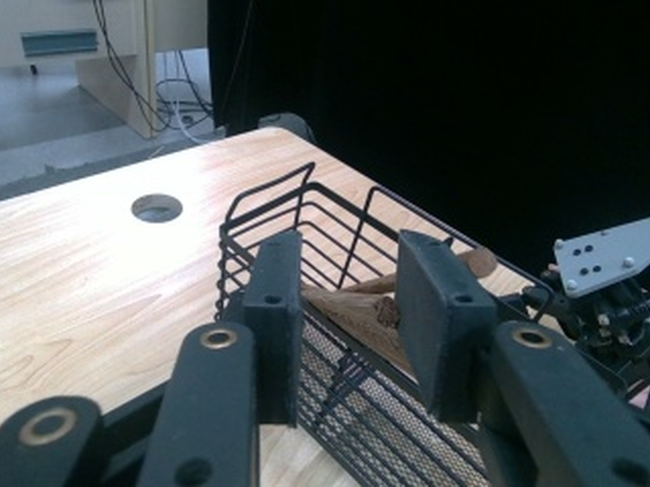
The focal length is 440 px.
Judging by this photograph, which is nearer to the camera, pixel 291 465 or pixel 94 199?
pixel 291 465

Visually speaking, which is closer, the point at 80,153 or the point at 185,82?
the point at 80,153

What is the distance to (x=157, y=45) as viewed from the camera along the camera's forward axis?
1.506 meters

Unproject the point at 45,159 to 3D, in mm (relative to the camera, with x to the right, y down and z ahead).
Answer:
(-952, -287, 1452)

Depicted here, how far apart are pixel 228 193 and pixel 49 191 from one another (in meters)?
0.176

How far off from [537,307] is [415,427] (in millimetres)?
137

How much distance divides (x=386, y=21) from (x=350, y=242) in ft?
3.503

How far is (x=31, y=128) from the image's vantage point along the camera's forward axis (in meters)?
1.574

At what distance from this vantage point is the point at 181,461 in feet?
0.154

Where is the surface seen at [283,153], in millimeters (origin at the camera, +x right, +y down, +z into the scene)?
(-55, -118, 577)

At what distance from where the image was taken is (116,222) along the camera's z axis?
40.8 cm

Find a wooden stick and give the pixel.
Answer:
(362, 309)

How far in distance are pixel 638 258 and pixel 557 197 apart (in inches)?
36.77

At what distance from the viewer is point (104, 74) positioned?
1.701 meters

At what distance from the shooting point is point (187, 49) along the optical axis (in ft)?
5.250

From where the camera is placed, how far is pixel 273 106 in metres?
1.610

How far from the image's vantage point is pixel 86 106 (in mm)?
1789

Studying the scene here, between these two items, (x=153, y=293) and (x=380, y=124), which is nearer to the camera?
(x=153, y=293)
